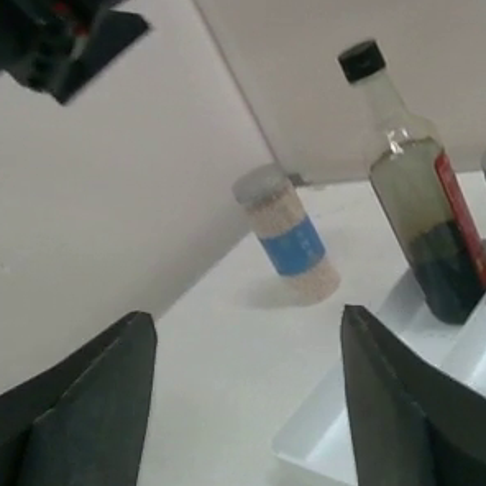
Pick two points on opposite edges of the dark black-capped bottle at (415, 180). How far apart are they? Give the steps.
Physical size ≈ 6.0 cm
Edge pixels: (378, 198), (450, 165)
Size in pixels = √((450 − 378)² + (198 − 165)²) = 79 px
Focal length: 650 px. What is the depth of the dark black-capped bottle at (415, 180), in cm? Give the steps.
Distance from the camera = focal length × physical size / size in pixels = 650 × 6.0 / 79 = 49.4 cm
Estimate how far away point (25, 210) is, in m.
0.805
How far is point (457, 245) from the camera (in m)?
0.516
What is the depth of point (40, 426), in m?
0.082
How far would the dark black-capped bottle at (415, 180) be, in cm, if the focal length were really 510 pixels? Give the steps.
Distance from the camera = focal length × physical size / size in pixels = 510 × 6.0 / 79 = 38.7 cm
